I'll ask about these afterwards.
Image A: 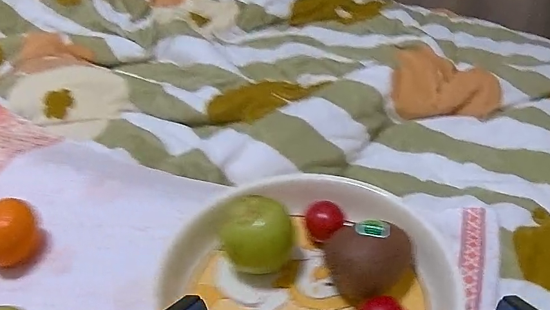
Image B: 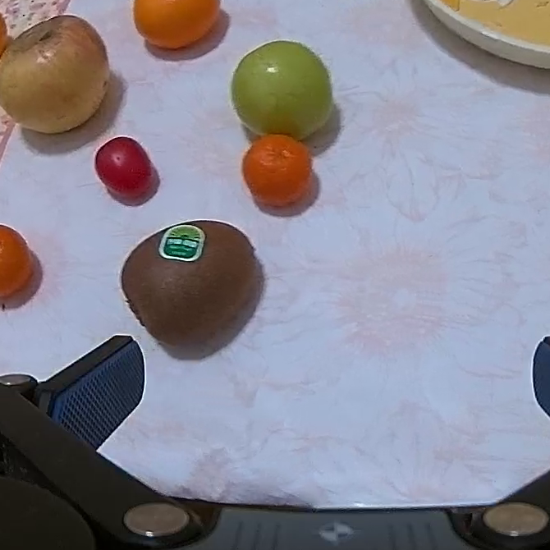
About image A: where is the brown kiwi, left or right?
right
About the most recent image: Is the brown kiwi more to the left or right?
left
